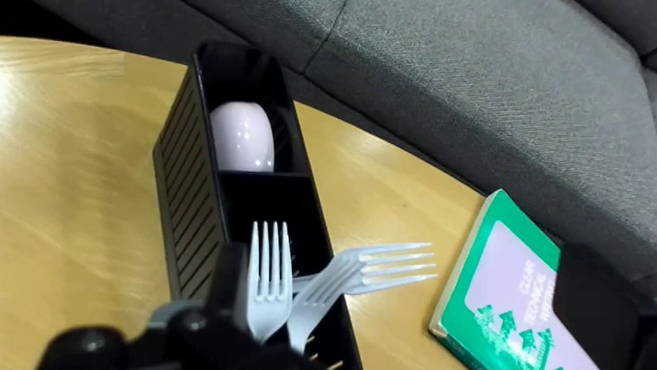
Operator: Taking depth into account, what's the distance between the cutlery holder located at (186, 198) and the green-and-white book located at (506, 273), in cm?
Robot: It's about 34.7 cm.
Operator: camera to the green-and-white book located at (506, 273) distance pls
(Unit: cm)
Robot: About 56.3 cm.
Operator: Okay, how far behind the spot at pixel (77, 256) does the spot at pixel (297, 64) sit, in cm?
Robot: Depth difference is 59.2 cm.
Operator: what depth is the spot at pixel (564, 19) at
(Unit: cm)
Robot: 127.2 cm.
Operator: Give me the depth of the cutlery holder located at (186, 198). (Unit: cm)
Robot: 34.2 cm from the camera.
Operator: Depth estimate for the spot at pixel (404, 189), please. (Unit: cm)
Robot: Around 56.3 cm.
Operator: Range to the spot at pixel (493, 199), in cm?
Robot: It's roughly 61.2 cm from the lens.
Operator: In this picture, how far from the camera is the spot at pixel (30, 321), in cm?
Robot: I'd estimate 32.2 cm.
